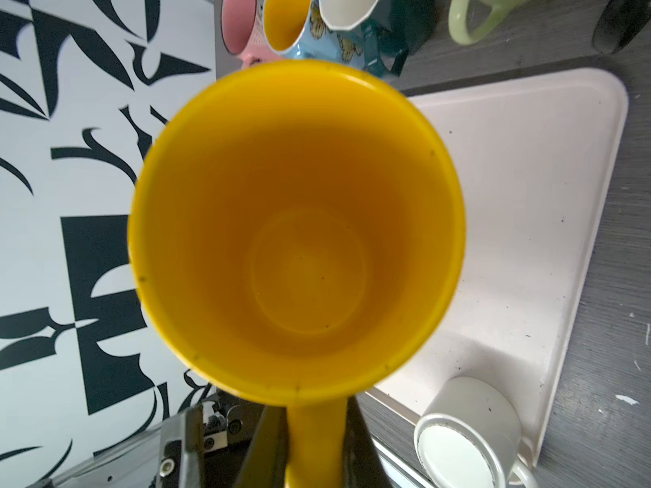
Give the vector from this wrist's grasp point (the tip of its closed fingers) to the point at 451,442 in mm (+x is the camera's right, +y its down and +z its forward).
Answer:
(118, 122, 158)

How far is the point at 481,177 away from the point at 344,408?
286mm

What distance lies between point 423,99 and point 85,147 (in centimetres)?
62.6

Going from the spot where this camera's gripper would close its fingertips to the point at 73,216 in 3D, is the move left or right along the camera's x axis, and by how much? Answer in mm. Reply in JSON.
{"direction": "left", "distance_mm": 499}

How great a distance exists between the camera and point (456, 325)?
317 mm

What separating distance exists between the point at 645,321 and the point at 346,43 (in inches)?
14.69

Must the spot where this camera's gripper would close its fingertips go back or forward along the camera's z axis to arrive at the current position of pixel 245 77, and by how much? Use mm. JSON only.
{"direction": "back", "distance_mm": 30}

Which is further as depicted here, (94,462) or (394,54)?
(94,462)

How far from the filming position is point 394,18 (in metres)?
0.25

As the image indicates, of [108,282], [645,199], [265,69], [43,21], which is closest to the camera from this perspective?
[265,69]

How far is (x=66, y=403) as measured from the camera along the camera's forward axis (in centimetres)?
58.2

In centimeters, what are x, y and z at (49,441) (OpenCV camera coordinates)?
(-58.3, 39.0, 57.3)

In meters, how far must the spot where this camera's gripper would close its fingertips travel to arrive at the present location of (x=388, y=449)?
0.41

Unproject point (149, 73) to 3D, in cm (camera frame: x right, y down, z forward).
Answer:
(-37.9, -34.4, 59.4)

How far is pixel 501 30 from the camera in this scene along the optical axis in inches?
10.34

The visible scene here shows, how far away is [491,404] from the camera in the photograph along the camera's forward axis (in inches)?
10.79

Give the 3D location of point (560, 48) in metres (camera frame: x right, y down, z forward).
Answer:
(0.202, -0.157, 0.236)

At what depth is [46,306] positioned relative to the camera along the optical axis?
0.54 meters

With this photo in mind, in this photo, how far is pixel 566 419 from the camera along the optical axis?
259mm

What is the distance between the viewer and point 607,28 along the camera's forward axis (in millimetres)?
176

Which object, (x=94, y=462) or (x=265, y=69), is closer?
(x=265, y=69)

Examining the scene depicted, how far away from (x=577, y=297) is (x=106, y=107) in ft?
2.59

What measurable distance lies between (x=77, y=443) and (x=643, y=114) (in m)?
1.03

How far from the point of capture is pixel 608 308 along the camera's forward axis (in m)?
0.23

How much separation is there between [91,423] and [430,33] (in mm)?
944

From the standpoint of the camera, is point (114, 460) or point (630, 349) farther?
point (114, 460)

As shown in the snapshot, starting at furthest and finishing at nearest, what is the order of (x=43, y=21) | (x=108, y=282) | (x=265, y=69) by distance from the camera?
(x=108, y=282) > (x=43, y=21) > (x=265, y=69)
